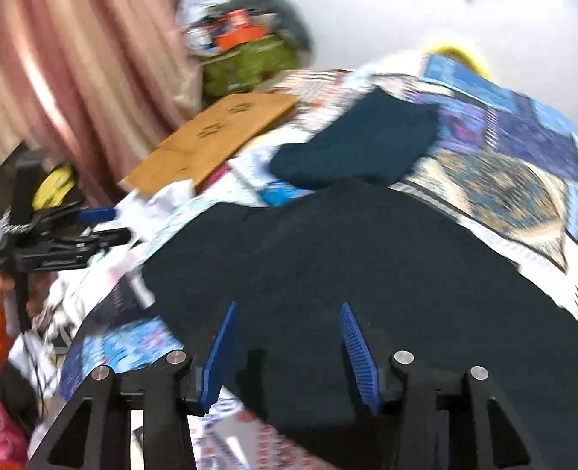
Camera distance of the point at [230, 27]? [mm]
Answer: 1140 mm
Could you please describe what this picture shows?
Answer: A black gripper with two blue fingertips is positioned over dark cloth lying on colourful patterned fabric, with another gripper-like device held at the left and a reddish curtain behind.
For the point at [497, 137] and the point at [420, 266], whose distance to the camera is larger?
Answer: the point at [497, 137]
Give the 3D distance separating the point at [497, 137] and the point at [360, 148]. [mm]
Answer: 300 mm
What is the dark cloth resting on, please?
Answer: Colourful patterned fabric
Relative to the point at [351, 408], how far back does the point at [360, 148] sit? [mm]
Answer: 273 mm
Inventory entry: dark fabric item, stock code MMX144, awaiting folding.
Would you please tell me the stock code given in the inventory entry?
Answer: MMX144
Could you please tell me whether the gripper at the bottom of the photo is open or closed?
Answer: It is open.
